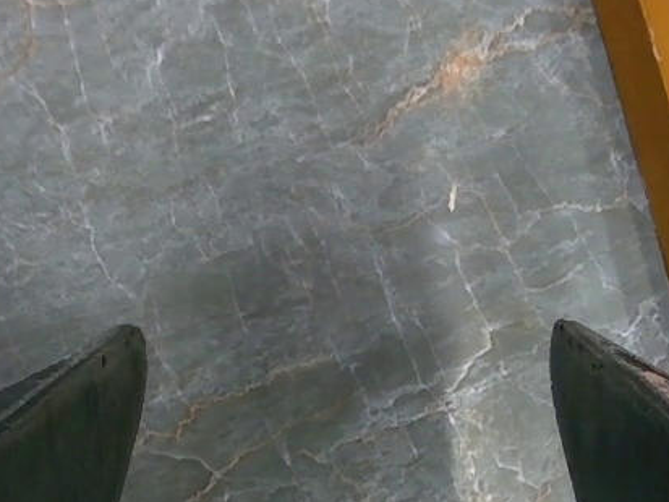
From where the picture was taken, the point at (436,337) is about 0.178 meters away.
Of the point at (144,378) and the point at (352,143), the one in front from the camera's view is the point at (144,378).
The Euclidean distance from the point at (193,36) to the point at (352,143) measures 0.049 meters.
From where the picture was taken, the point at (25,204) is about 0.167 meters away.
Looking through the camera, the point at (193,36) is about 0.181 meters away.
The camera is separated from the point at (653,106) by 0.186 meters.
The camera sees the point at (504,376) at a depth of 0.180 meters.
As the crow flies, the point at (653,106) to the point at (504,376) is 0.083 meters.
